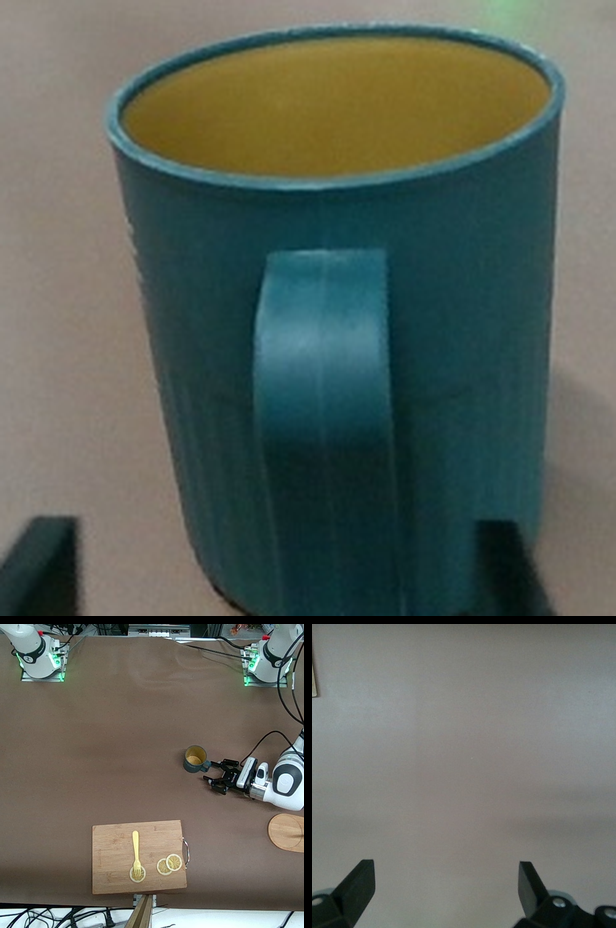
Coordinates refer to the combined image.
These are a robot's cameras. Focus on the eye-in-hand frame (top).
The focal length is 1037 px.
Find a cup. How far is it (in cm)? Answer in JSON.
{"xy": [345, 321], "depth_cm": 14.2}
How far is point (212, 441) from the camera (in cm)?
18.0
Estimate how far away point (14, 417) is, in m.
0.261
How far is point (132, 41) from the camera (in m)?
0.571
